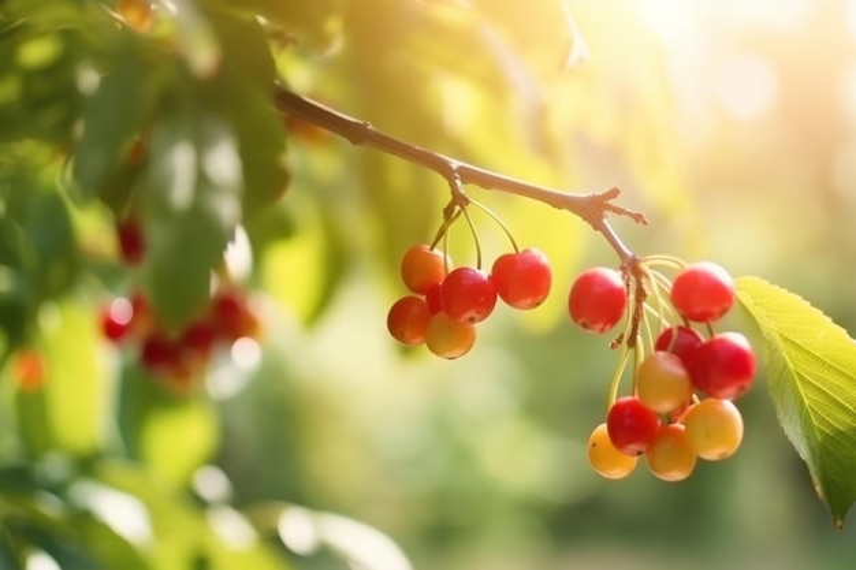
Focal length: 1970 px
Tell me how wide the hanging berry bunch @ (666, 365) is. Close to 4.1 centimeters.
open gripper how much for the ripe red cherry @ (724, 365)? roughly 1.8 centimeters
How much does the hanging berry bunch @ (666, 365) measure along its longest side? 6.6 centimeters or so.
